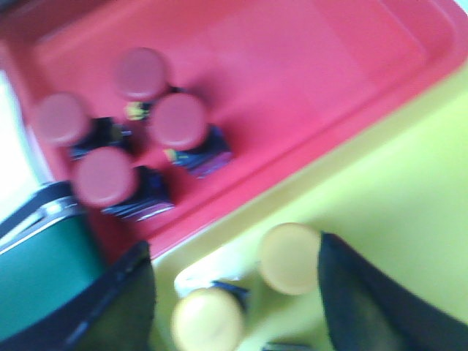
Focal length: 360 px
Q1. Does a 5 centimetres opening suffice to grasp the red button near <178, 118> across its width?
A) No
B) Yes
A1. B) Yes

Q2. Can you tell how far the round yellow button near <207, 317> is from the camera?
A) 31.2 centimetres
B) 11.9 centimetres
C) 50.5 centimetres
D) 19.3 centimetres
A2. D) 19.3 centimetres

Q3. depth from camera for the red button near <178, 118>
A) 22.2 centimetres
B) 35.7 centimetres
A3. A) 22.2 centimetres

